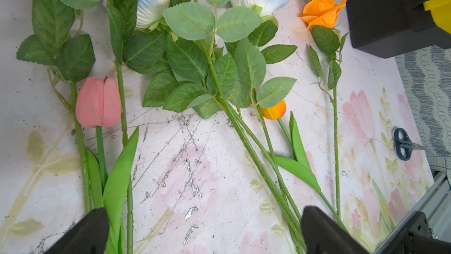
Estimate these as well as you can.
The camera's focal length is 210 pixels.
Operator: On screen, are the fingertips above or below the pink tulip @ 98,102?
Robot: The fingertips appear below the pink tulip @ 98,102 in the image.
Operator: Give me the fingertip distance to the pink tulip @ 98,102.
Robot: Looks like 132 mm.
